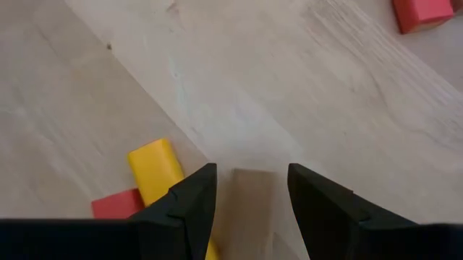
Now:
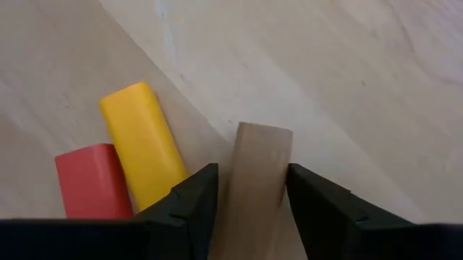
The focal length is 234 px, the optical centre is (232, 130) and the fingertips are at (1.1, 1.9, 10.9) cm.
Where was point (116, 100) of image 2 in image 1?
[142, 153]
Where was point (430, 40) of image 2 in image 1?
[400, 96]
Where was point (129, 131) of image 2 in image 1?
[149, 174]
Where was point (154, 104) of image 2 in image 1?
[172, 155]
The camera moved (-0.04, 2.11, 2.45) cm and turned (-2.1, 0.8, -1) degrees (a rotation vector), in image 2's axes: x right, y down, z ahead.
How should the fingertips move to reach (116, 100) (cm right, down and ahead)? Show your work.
Same point in image 1: (142, 153)
Lens distortion: small
Without the rotation = (142, 153) rotated by (2.1, -0.8, 1) degrees = (138, 143)
Shift in y = 143 - 100 = 43 px
Pixels from centre = 143 - 130 = 13 px
Depth = (focal length * move down - pixels from centre * move ahead) / shift = (234 * 2.11 - 13 * 2.45) / 43 = (493.74 - 31.85) / 43 = 461.89 / 43 = 10.7 cm
Right of the camera = (x - centre x) * depth / focal length = (116 - 232) * 10.7 / 234 = -5.3 cm
Down from the camera = (y - centre y) * depth / focal length = (100 - 130) * 10.7 / 234 = -1.4 cm
Offset = (right, down, depth) - fingertips = (-5.3, -1.4, 10.7) - (1.1, 1.9, 10.9) = (-6.4, -3.3, -0.2) cm
If I closed now, would that point be between the fingertips? no
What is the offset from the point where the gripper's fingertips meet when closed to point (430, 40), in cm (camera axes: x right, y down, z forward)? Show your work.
Same point in image 1: (400, 96)
Lens distortion: small
Without the rotation = (400, 96) rotated by (2.1, -0.8, 1) degrees = (397, 90)
Shift in y = 90 - 40 = 50 px
Pixels from centre = 90 - 130 = -40 px
Depth = (focal length * move down - pixels from centre * move ahead) / shift = (234 * 2.11 - (-40) * 2.45) / 50 = (493.74 - (-98)) / 50 = 591.74 / 50 = 11.8 cm
Right of the camera = (x - centre x) * depth / focal length = (430 - 232) * 11.8 / 234 = 10.0 cm
Down from the camera = (y - centre y) * depth / focal length = (40 - 130) * 11.8 / 234 = -4.5 cm
Offset = (right, down, depth) - fingertips = (10.0, -4.5, 11.8) - (1.1, 1.9, 10.9) = (8.9, -6.4, 0.9) cm
If I closed now, would that point be between the fingertips? no
